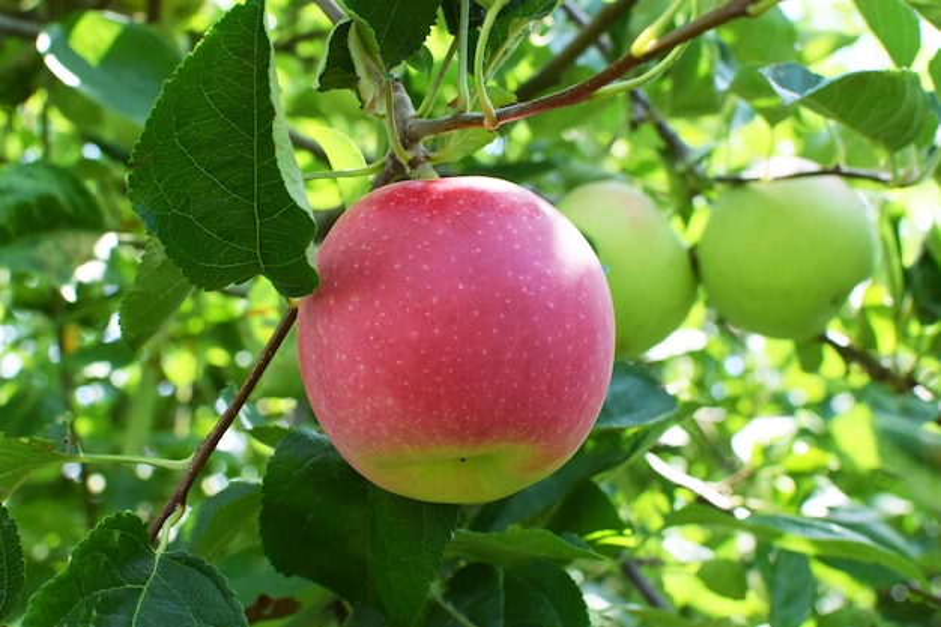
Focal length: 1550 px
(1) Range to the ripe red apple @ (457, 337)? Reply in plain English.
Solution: Roughly 15 in from the viewpoint.
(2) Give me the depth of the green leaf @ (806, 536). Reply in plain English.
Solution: Looks like 20 in.
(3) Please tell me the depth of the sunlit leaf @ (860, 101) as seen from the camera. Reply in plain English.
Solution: The depth is 21 in.
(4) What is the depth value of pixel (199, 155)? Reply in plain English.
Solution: The camera is 15 in from pixel (199, 155).
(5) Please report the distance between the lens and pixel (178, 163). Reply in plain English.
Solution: That's 15 in.
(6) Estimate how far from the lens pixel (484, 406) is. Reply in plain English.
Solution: I'd say 15 in.
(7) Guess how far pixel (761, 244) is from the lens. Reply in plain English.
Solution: Pixel (761, 244) sits about 24 in away.
